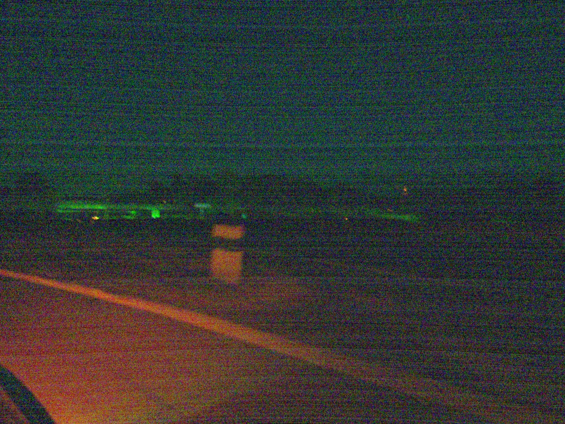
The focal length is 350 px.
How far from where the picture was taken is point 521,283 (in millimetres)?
6424

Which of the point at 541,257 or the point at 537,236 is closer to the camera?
the point at 541,257

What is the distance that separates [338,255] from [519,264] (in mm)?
5003

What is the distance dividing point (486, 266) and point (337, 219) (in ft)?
45.8

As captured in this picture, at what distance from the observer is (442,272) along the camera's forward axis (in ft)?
25.5

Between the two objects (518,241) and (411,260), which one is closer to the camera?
(411,260)

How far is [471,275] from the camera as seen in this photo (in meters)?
7.46

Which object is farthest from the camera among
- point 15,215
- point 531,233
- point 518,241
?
point 15,215

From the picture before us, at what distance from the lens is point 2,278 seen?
8.24 metres

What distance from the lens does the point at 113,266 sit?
10.1 m

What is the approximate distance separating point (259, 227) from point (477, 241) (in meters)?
19.0

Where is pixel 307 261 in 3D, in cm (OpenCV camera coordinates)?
(72, 138, 995)

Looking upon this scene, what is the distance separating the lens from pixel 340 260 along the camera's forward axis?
33.4 ft

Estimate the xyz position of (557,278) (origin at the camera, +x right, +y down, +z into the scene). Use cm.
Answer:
(529, 125, 659)

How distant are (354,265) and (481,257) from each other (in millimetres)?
3936

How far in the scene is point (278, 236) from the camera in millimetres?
22211

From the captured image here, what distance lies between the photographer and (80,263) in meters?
10.3

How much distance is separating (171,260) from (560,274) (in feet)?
31.2

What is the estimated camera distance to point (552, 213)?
6567 centimetres

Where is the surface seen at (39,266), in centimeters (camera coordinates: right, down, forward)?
(-631, 138, 940)

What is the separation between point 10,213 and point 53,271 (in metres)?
92.5

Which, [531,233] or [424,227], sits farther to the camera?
[424,227]

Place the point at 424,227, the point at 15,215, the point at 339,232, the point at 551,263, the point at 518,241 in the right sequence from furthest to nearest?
the point at 15,215 > the point at 339,232 > the point at 424,227 > the point at 518,241 > the point at 551,263
